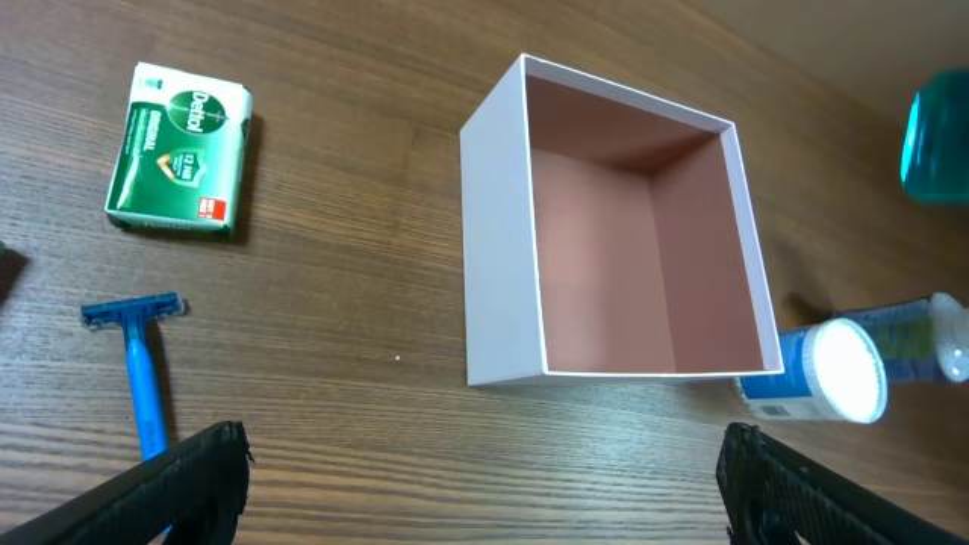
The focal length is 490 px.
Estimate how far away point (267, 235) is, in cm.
28.9
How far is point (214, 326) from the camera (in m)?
0.264
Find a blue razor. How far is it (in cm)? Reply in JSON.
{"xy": [129, 312], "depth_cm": 23.7}
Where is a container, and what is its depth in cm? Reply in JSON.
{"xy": [616, 294], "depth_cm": 39.6}
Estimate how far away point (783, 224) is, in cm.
53.0
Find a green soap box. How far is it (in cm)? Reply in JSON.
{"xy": [176, 179], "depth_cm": 25.0}
